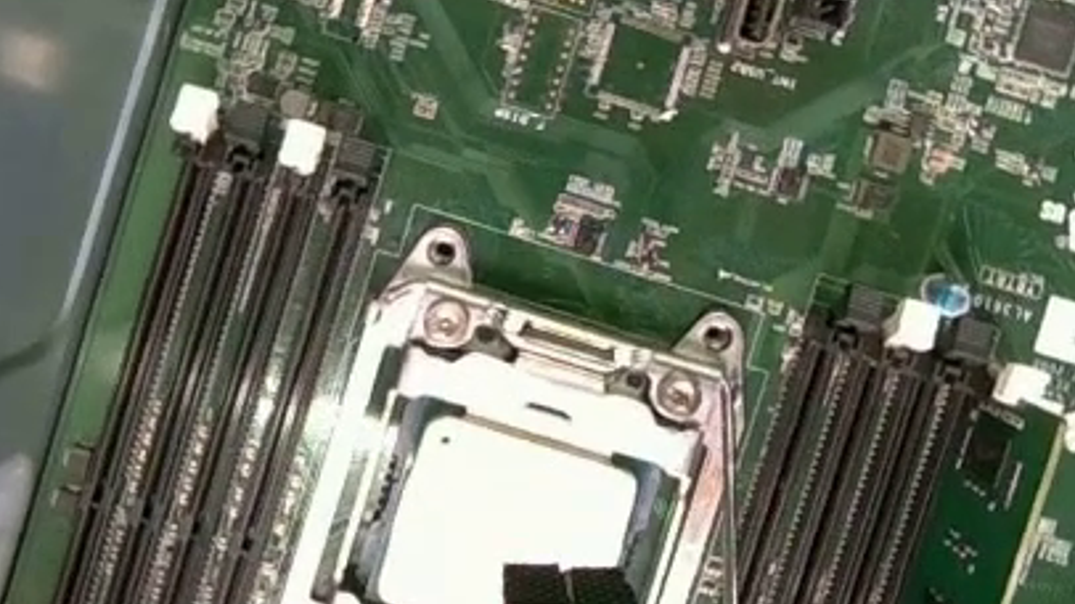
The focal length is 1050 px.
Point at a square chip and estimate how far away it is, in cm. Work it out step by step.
Pixel: (1049, 43)
Edge pixels: (1040, 66), (1061, 4)
Span in the image = √((1061 − 1040)² + (66 − 4)²) = 65 px
Real span ≈ 1.3 cm
Distance = focal length × real span / span in the image = 1050 × 1.3 / 65 = 21.0 cm
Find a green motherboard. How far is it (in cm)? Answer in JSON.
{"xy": [689, 83], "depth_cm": 20.4}
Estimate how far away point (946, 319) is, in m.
0.19
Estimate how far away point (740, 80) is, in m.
0.20
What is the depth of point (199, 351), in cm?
20.4
